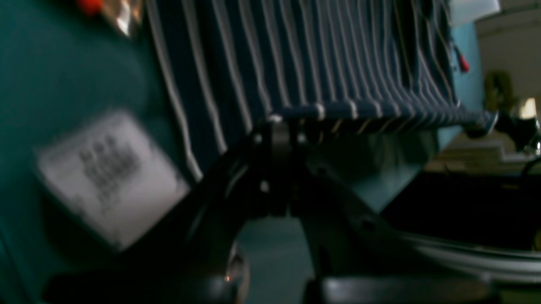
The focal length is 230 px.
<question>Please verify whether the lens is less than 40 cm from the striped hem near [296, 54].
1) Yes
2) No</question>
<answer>1)</answer>
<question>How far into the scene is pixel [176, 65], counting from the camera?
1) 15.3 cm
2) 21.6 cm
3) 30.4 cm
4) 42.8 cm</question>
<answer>1)</answer>
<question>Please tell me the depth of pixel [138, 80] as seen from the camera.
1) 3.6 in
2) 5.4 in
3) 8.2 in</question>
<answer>2)</answer>
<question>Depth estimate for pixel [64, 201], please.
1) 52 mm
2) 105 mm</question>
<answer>2)</answer>
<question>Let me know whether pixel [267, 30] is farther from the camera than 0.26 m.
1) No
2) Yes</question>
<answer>1)</answer>
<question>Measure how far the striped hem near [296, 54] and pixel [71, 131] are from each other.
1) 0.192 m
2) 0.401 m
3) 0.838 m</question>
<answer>1)</answer>
